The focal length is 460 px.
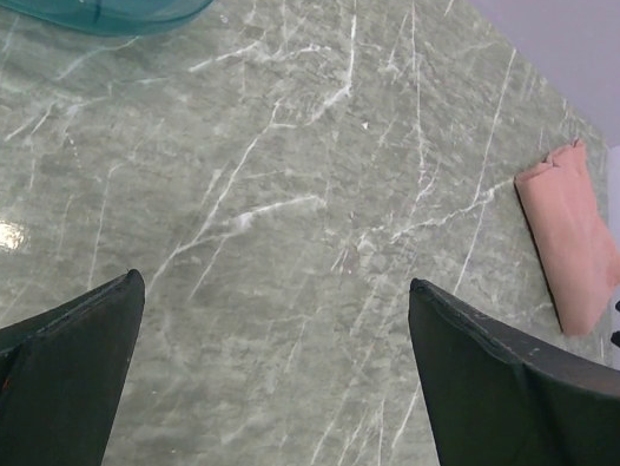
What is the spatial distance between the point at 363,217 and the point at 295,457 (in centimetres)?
22.9

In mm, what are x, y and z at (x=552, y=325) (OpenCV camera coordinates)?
(346, 131, 667)

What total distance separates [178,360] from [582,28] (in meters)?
0.720

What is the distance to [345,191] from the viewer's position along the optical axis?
459 millimetres

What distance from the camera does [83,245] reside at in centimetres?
30.4

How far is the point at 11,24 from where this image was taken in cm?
29.7

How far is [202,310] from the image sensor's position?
349mm

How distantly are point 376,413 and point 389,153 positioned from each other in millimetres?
267

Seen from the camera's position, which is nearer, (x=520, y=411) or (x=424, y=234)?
(x=520, y=411)

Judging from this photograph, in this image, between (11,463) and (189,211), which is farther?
(189,211)

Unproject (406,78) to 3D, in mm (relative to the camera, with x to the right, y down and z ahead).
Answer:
(113, -182, 547)

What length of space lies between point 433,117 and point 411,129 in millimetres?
47

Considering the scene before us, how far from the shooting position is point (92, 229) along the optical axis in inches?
12.17

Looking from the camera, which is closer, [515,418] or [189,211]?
[515,418]

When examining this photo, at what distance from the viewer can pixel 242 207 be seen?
1.262ft

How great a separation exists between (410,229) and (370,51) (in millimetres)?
203

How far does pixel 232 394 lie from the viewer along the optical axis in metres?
0.353

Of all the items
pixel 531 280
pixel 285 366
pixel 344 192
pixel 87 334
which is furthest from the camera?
pixel 531 280

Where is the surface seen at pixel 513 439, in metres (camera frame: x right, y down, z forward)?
(0.036, 0.037, 0.082)

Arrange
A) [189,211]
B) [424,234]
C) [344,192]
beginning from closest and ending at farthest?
[189,211] → [344,192] → [424,234]

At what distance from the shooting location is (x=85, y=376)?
107 mm

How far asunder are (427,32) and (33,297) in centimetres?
53.4

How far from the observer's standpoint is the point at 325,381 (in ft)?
1.344
